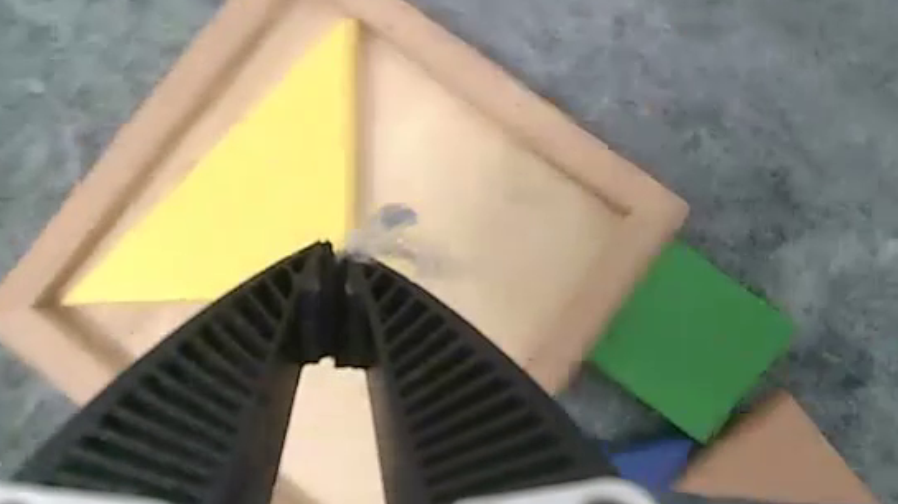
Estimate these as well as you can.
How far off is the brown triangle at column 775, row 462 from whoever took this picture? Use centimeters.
17.1 cm
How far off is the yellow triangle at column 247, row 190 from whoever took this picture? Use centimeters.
19.4 cm
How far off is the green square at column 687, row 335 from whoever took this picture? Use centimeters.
17.8 cm
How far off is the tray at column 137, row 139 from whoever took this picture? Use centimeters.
19.6 cm
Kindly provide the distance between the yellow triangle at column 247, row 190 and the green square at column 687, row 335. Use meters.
0.114 m
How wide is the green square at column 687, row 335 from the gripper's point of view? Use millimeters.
35 mm
